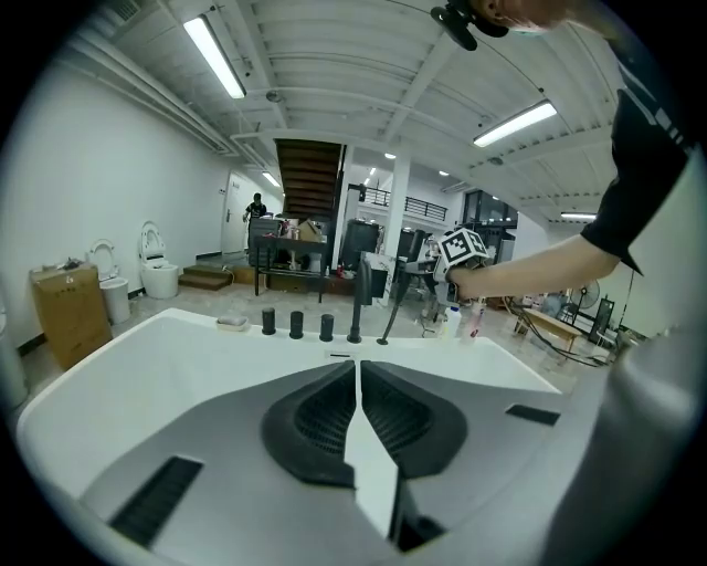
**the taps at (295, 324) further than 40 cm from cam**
yes

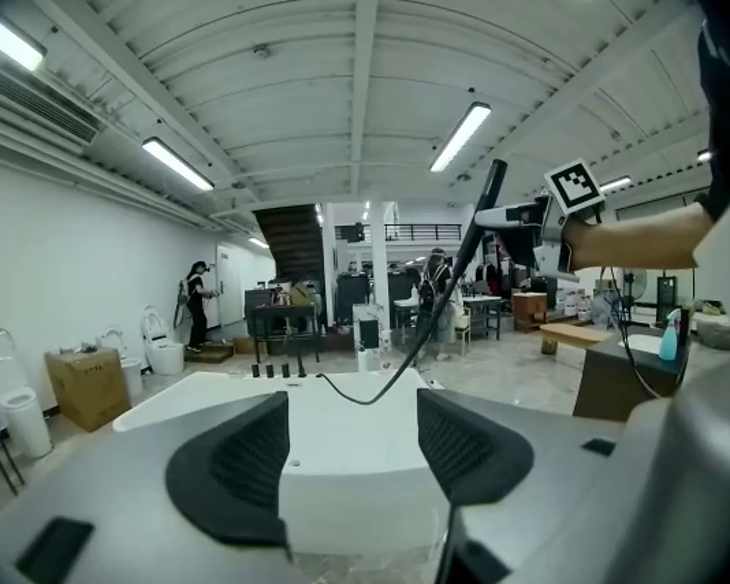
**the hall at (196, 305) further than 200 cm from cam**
yes

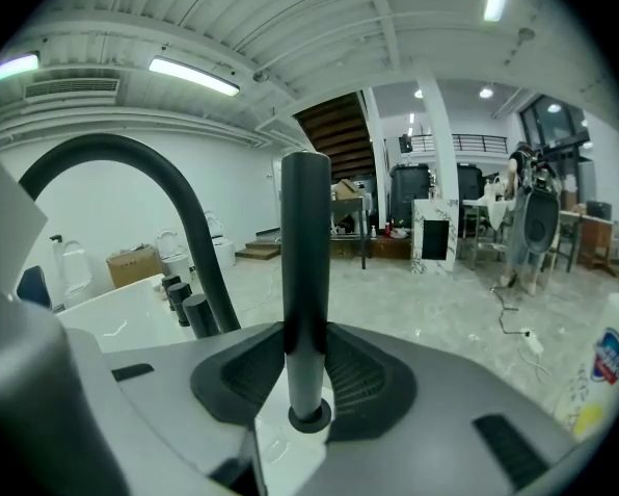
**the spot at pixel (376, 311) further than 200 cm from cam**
no

